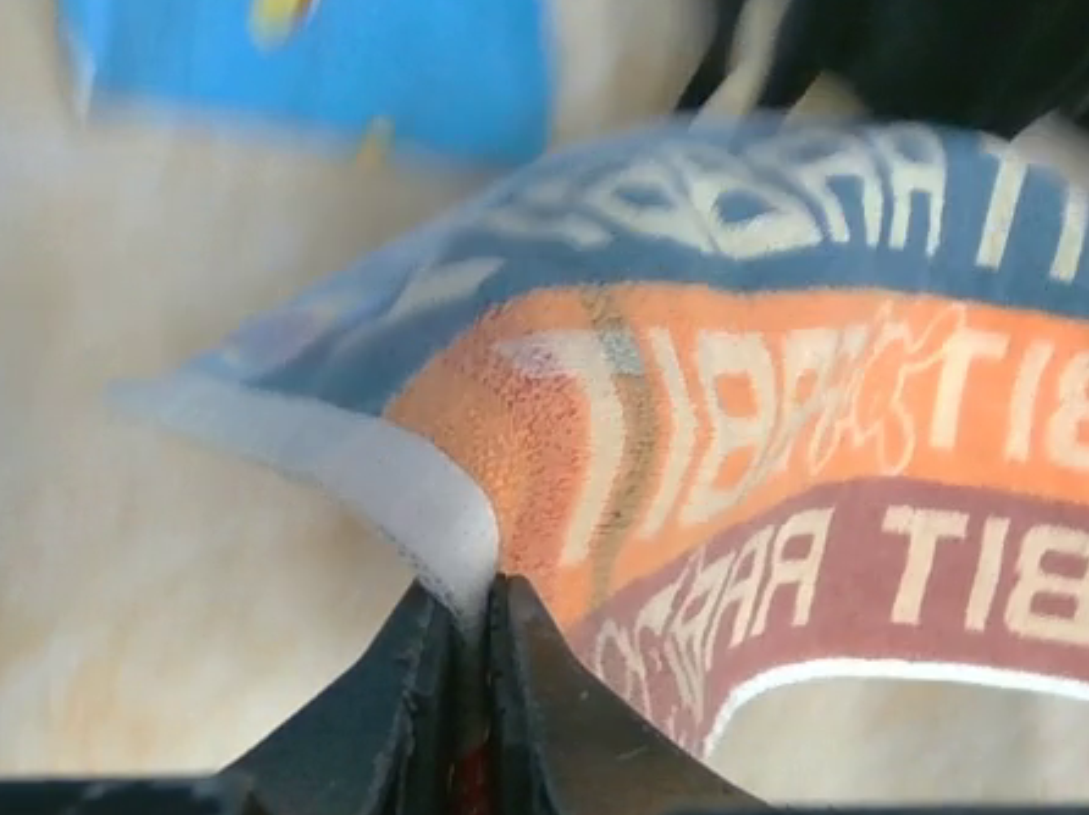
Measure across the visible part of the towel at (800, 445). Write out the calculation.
True span ≈ 17.0 cm
Edge pixels: (800, 125), (800, 679)
Span in pixels = 679 − 125 = 554 px
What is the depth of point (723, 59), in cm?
39.2
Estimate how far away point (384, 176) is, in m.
0.36
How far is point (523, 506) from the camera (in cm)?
15.6
